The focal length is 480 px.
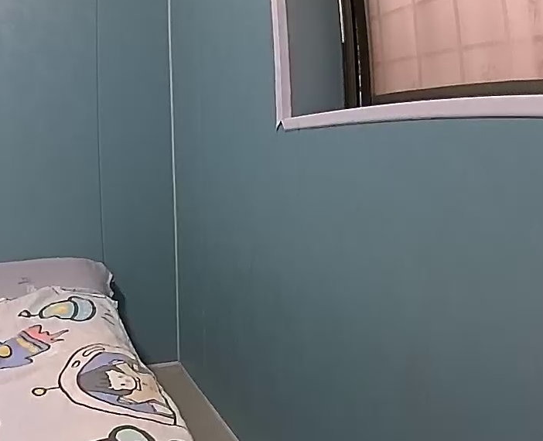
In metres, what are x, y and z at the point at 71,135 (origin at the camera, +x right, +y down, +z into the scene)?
(-0.685, -0.323, 1.563)

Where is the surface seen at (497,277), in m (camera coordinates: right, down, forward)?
(0.276, 0.054, 0.528)

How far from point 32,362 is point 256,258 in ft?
2.001

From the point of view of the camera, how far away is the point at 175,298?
179.1 centimetres

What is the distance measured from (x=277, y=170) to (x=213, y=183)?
40.4cm

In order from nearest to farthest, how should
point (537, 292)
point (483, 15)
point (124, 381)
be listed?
1. point (537, 292)
2. point (124, 381)
3. point (483, 15)

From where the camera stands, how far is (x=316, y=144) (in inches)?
34.96

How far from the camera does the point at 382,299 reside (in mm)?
727

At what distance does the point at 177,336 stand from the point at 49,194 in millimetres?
744

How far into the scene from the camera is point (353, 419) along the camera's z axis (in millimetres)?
785

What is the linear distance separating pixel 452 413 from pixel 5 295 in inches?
40.45

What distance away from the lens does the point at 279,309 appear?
3.428ft

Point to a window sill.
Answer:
(531, 113)

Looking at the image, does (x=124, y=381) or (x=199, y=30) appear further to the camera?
(x=199, y=30)

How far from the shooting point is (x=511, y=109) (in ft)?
1.636

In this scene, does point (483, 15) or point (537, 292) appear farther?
point (483, 15)

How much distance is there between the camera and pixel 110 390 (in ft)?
1.974

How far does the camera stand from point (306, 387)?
36.71 inches
